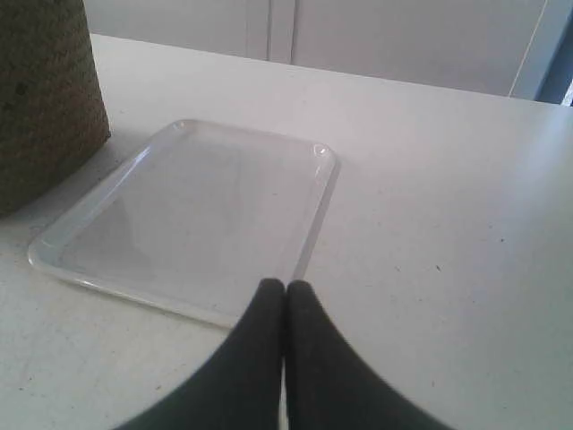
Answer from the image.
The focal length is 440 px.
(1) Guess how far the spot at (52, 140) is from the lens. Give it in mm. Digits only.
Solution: 393
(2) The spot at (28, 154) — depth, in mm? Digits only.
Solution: 374
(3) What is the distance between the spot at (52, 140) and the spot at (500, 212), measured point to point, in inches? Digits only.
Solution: 16.5
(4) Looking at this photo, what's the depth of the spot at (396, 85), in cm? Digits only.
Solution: 68.1
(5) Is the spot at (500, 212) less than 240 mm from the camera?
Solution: no
